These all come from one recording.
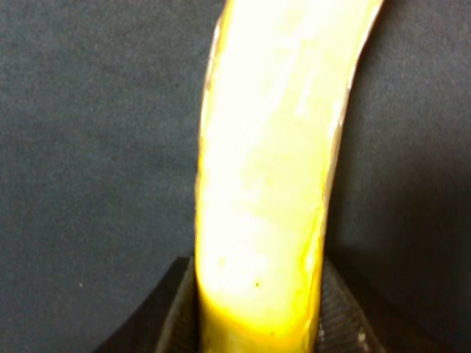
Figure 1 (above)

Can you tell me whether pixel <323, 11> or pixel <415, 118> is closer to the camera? Pixel <323, 11>
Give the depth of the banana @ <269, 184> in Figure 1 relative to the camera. 9.8 cm
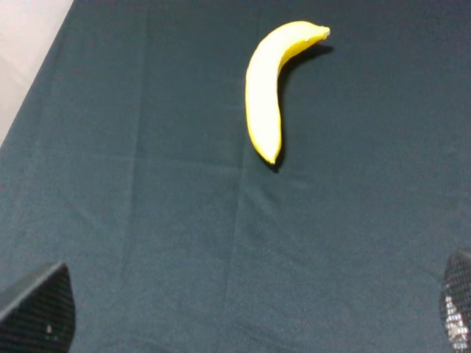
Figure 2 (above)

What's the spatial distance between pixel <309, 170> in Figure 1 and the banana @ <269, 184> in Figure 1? 1.0 cm
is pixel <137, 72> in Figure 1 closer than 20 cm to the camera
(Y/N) Y
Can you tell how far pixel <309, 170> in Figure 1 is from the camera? 10.0 cm
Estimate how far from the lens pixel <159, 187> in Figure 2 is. 41.3 cm
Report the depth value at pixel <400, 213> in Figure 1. 12.7 cm
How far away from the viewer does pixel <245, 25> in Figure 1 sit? 9.7 cm
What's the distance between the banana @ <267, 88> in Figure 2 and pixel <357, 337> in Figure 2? 23.7 cm
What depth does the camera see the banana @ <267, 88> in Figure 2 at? 43.8 cm
